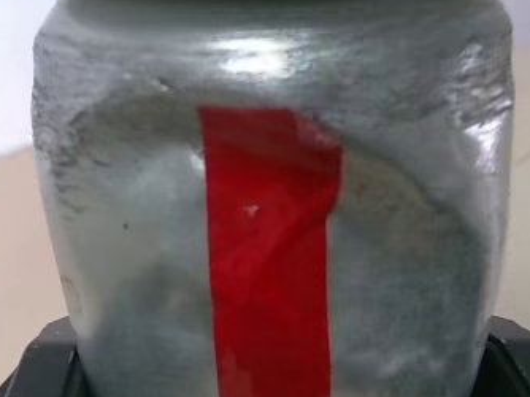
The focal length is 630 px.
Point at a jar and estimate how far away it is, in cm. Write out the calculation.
Position in the image: (268, 381)
Opposite edges: (62, 285), (495, 285)
Size in the image = 495 - 62 = 433 px
Physical size ≈ 4.6 cm
Depth = focal length · physical size / size in the image = 630 · 4.6 / 433 = 6.7 cm
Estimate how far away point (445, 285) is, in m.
0.061
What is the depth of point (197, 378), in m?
0.064
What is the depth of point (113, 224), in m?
0.061
